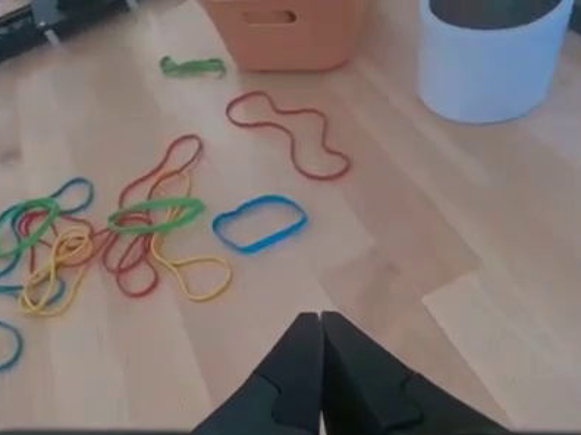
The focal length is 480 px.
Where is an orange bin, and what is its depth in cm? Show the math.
Location: (286, 35)
Edge pixels: (220, 35), (360, 35)
Size in pixels = 360 - 220 = 140 px
True size ≈ 12.2 cm
Distance = focal length × true size / size in pixels = 480 × 12.2 / 140 = 41.8 cm
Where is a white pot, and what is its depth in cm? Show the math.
Location: (484, 66)
Edge pixels: (420, 61), (555, 61)
Size in pixels = 555 - 420 = 135 px
True size ≈ 9.0 cm
Distance = focal length × true size / size in pixels = 480 × 9.0 / 135 = 32.0 cm
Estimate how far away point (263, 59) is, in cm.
43.3
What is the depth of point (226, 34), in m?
0.421
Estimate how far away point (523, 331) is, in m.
0.265
